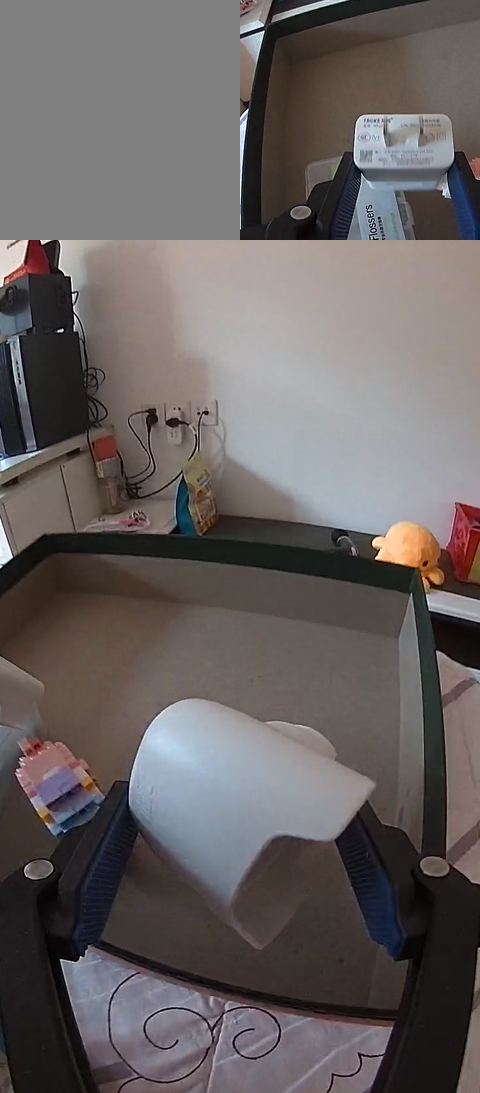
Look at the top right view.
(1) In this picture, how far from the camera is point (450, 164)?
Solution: 10.2 centimetres
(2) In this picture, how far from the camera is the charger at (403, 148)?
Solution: 10.8 centimetres
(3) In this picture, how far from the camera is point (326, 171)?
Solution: 17.1 centimetres
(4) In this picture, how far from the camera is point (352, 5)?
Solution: 23.7 centimetres
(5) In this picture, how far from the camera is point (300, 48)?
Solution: 26.2 centimetres
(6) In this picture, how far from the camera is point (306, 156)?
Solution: 21.5 centimetres
